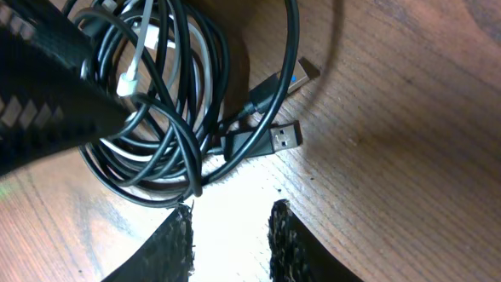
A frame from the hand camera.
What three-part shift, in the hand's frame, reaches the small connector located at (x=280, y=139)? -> 2.8 centimetres right, 0.6 centimetres up, 5.7 centimetres forward
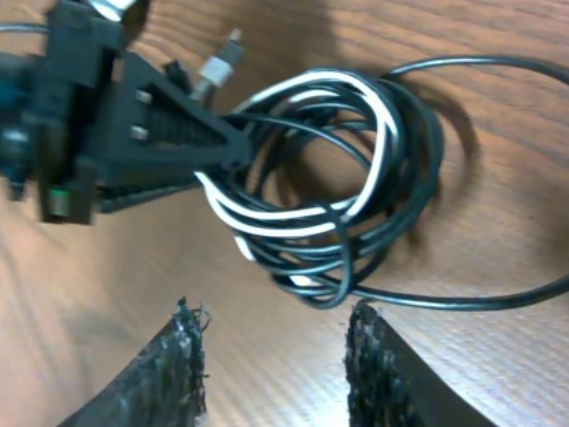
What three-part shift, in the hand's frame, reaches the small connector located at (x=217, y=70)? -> 2.9 centimetres left, 2.5 centimetres up, 18.8 centimetres forward
